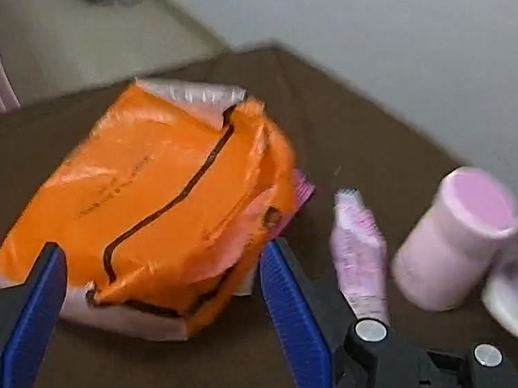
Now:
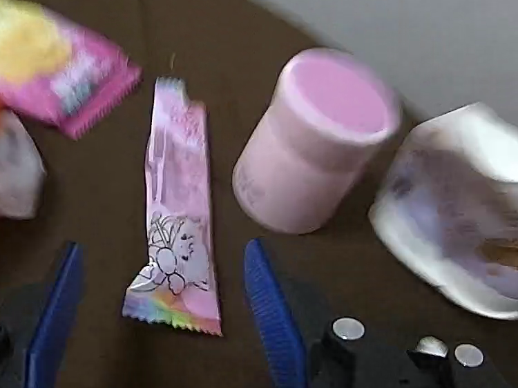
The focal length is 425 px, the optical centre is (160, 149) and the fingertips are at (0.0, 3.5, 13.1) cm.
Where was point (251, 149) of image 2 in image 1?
[413, 244]
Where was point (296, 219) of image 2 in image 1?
[444, 298]
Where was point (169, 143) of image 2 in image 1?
[355, 241]
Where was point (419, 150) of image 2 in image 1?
out of view
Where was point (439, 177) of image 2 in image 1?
out of view
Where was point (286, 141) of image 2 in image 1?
[445, 238]
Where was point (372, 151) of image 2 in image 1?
[500, 243]
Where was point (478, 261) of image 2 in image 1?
out of view
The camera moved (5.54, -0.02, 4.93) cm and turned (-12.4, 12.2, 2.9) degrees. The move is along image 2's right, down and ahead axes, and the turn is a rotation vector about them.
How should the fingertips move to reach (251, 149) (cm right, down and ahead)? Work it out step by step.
Match in image 1: (413, 244)
Lens distortion: too large to triangulate
Estimated depth ≈ 18.2 cm
Right of the camera = (x − centre x) × depth ÷ focal length = (251 − 160) × 18.2 ÷ 425 = 3.9 cm
Down from the camera = (y − centre y) × depth ÷ focal length = (149 − 149) × 18.2 ÷ 425 = 0.0 cm
Offset = (right, down, depth) − fingertips = (3.9, 0.0, 18.2) − (0.0, 3.5, 13.1) = (3.9, -3.5, 5.1) cm
Between the fingers? no
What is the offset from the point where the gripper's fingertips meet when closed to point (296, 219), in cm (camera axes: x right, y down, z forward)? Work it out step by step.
Match in image 1: (444, 298)
Lens distortion: too large to triangulate
Estimated depth ≈ 17.7 cm
Right of the camera ≈ 5.9 cm
Down from the camera ≈ 3.1 cm
Offset = (right, down, depth) − fingertips = (5.9, 3.1, 17.7) − (0.0, 3.5, 13.1) = (5.9, -0.4, 4.6) cm
Between the fingers? no
